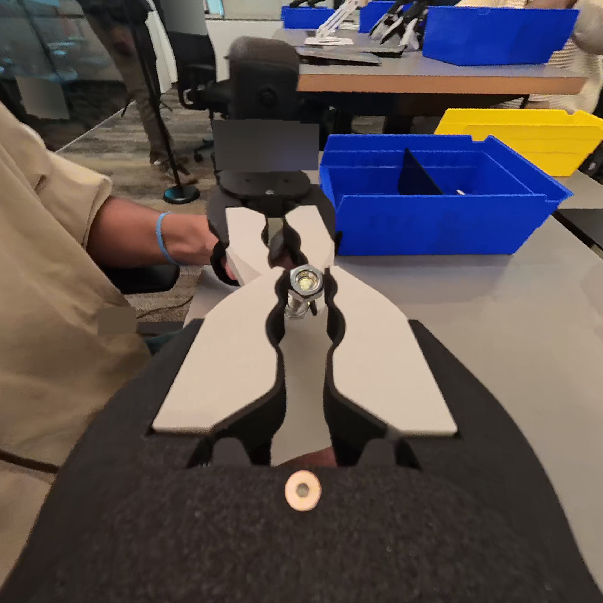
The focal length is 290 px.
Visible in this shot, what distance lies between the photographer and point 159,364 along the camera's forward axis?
0.079 meters

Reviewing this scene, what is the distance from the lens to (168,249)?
0.348 metres

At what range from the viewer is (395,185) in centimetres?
53.1

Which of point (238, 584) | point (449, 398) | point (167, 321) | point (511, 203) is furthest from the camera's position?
point (167, 321)

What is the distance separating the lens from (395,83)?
603 millimetres

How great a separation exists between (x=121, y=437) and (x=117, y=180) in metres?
2.708

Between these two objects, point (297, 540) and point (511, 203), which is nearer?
point (297, 540)

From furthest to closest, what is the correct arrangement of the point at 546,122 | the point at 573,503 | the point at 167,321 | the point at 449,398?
the point at 167,321 → the point at 546,122 → the point at 573,503 → the point at 449,398

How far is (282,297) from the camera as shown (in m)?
0.116

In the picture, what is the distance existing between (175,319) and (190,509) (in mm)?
1351

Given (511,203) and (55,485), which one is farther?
(511,203)

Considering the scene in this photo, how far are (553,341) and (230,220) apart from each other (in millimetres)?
366

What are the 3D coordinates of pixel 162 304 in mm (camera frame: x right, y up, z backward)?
(-644, -9, -1342)

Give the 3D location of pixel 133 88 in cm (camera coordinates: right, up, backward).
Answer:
(-102.9, 130.5, -173.1)

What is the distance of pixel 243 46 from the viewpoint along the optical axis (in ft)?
0.552

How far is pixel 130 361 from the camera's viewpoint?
371 millimetres

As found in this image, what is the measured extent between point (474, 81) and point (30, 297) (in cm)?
85.0

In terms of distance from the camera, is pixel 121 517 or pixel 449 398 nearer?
pixel 121 517

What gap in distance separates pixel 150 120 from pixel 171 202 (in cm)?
51.5

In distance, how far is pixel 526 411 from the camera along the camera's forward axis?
10.54 inches

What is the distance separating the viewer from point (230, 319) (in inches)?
3.73

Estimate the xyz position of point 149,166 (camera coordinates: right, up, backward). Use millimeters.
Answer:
(-1267, 1129, -2372)

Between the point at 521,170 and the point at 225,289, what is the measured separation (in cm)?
46.1
